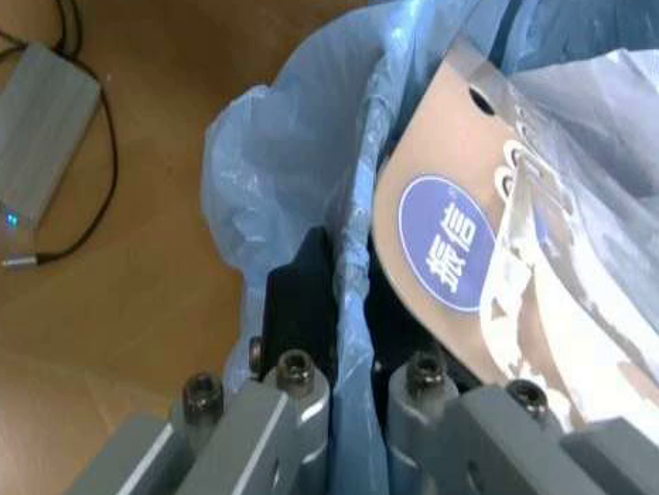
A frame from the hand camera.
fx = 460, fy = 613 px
Operator: am i right that the point at <258, 12> is further from camera than the point at <81, 239>
(1) Yes
(2) No
Robot: 1
Operator: I need the actual distance from the point at <147, 37> to the point at <258, 12>, not the on-screen one.
(1) 30.4 centimetres
(2) 61.2 centimetres
Robot: 1
Operator: I'd like the distance from the camera to the point at <115, 26>.
(1) 25.5 centimetres
(2) 49.8 centimetres
(3) 97.3 centimetres
(4) 13.1 centimetres
Robot: 3
Operator: Does the point at <21, 260> fall at a range of less than 40 centimetres from the camera?
(1) No
(2) Yes
Robot: 1
Operator: Compare the depth of the point at <147, 37> and the point at <12, 82>; which is closer to the camera?
(1) the point at <12, 82>
(2) the point at <147, 37>
Robot: 1
Operator: What is the depth value of the point at <4, 215>?
(1) 38.6 centimetres
(2) 75.7 centimetres
Robot: 2
Operator: What is the direct line distance between the point at <115, 26> and the point at <21, 260>?
(1) 20.5 centimetres
(2) 95.6 centimetres
(3) 44.3 centimetres
Robot: 3
Operator: Estimate how far the point at <81, 239> lies from the point at <4, 215> in the physical scene.
(1) 12.5 centimetres
(2) 6.5 centimetres
Robot: 1
